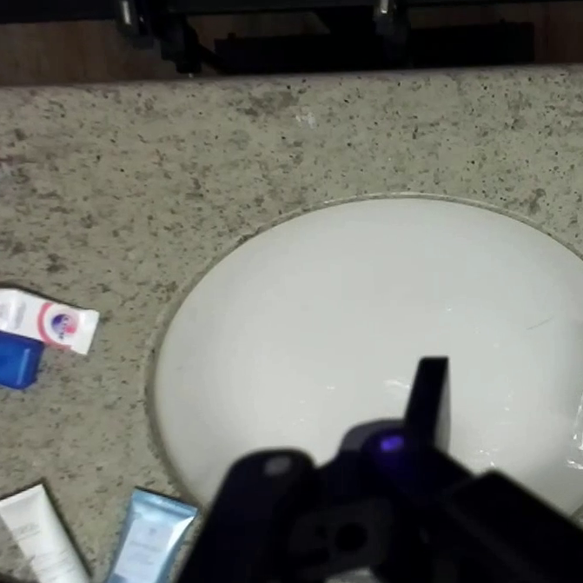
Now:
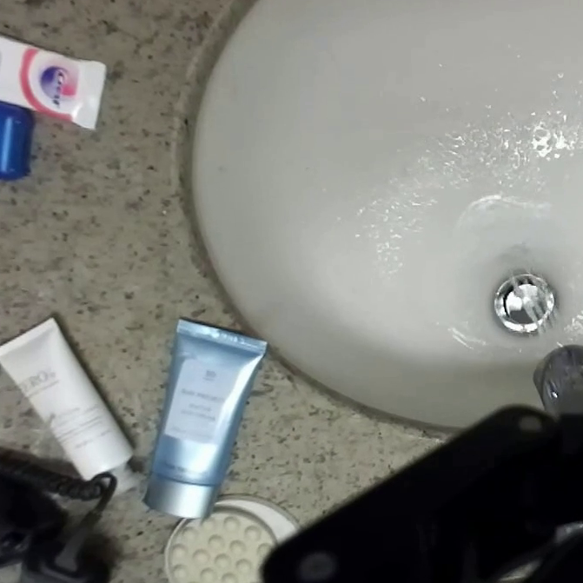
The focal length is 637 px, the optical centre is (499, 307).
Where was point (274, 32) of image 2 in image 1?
[222, 296]
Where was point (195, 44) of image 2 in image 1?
[164, 302]
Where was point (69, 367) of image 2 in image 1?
[49, 520]
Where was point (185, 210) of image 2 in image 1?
[146, 411]
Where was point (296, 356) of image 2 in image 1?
hidden
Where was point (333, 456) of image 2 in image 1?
out of view
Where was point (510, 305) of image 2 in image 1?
hidden
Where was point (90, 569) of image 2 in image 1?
out of view
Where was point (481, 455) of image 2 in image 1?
on the gripper
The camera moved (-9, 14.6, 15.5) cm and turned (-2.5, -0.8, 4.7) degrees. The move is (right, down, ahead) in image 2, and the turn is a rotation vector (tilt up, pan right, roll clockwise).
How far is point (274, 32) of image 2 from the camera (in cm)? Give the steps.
In image 1: (222, 296)
Lens distortion: small
Without the rotation = (222, 296) rotated by (2.5, 0.8, -4.7) degrees = (231, 291)
Shift in y = 291 - 32 = 259 px
Pixels from centre = 291 - 307 = -16 px
Depth = (focal length · move down - pixels from centre · move ahead) / shift = (637 · 14.6 - (-16) · 15.5) / 259 = (9300.2 - (-248)) / 259 = 9548.2 / 259 = 36.9 cm
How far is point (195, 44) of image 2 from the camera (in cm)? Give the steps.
In image 1: (164, 302)
Lens distortion: small
Without the rotation = (164, 302) rotated by (2.5, 0.8, -4.7) degrees = (175, 301)
Shift in y = 301 - 44 = 257 px
Pixels from centre = 301 - 307 = -6 px
Depth = (focal length · move down - pixels from centre · move ahead) / shift = (637 · 14.6 - (-6) · 15.5) / 257 = (9300.2 - (-93)) / 257 = 9393.2 / 257 = 36.5 cm
